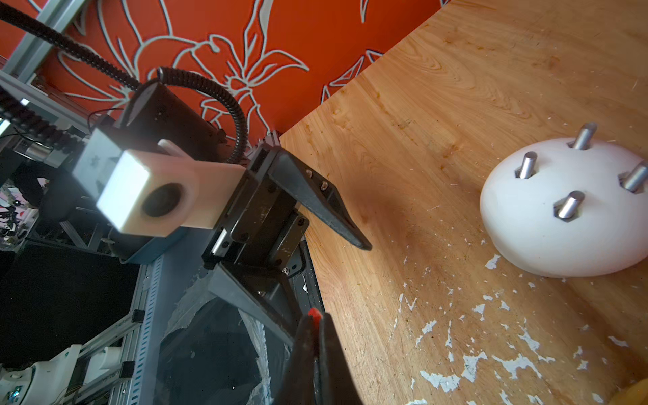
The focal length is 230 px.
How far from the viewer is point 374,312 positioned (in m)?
0.314

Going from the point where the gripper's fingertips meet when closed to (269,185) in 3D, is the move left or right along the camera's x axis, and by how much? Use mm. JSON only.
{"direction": "left", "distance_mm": 36}

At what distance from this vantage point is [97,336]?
62.6 centimetres

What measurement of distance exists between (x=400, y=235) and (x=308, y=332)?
0.956 ft

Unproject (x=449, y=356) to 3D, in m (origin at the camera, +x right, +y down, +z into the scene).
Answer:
(0.149, 0.167, 0.255)

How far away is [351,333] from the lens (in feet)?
1.043

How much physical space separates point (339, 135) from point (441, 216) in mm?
274

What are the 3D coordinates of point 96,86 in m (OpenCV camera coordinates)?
(-0.479, -0.223, 0.491)

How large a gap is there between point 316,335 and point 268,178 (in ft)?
0.359

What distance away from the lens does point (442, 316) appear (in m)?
0.274

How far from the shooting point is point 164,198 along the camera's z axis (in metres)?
0.112

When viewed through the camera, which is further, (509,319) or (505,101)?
(505,101)

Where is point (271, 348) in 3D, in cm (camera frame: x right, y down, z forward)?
(-7.5, 22.9, 36.9)

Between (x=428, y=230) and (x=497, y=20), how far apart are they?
16.11 inches

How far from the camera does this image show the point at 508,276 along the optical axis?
25.9cm

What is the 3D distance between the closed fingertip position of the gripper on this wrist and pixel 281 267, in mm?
103

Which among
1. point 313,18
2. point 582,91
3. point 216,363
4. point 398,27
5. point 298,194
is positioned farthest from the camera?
point 398,27

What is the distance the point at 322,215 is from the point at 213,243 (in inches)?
3.39

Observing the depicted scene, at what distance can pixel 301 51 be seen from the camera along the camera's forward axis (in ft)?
1.811

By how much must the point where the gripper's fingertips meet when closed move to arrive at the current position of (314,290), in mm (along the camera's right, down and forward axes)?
(-6, 94, 284)

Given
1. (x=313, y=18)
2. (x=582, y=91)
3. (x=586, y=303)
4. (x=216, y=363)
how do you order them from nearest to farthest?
(x=586, y=303)
(x=582, y=91)
(x=216, y=363)
(x=313, y=18)

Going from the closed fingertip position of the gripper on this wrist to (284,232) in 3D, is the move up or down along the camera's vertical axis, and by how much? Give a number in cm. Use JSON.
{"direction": "up", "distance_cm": 2.4}

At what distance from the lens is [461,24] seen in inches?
18.42

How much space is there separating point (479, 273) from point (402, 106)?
12.27 inches

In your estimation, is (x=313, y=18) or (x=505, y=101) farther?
(x=313, y=18)

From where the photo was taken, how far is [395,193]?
1.235ft

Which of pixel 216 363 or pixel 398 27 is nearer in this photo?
pixel 216 363
